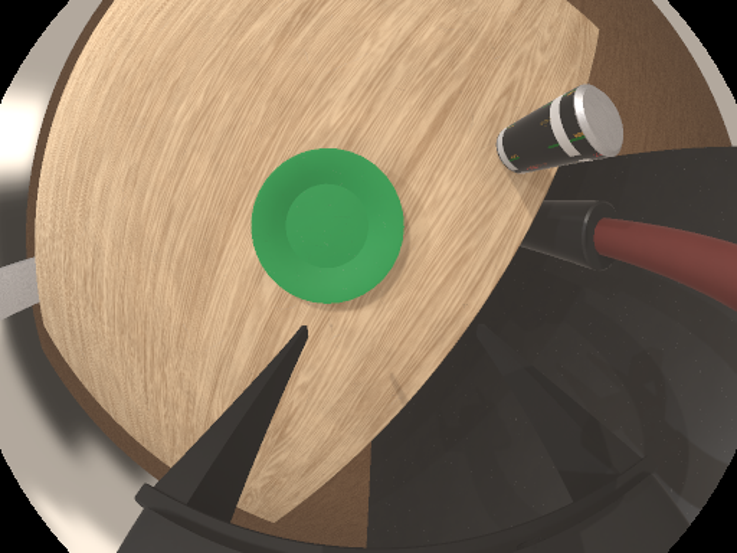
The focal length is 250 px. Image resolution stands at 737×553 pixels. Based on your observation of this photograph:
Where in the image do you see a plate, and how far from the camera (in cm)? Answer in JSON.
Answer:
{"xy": [327, 225], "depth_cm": 24.4}

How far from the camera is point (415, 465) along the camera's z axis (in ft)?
2.067

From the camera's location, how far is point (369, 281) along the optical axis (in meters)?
0.244

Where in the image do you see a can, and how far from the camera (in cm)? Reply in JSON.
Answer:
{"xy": [563, 133], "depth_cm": 11.5}

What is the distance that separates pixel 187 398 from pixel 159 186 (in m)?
0.344

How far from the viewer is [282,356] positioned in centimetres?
9.8

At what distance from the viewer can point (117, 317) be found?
297 millimetres

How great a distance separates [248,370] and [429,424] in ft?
2.151

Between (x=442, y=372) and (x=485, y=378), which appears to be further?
(x=442, y=372)

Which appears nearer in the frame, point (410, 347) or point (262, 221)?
point (262, 221)

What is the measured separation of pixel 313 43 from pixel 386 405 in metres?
0.452

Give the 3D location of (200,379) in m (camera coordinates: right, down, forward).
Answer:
(-0.260, 0.160, 0.311)

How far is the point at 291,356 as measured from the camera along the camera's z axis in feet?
0.348

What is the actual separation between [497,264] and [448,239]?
6.4cm

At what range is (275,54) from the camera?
19.9 cm

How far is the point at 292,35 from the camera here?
191mm

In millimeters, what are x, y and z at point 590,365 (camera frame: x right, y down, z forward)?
(416, 166, 323)

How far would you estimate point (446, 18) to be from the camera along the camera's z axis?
0.583 ft

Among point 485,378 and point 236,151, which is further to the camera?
point 485,378
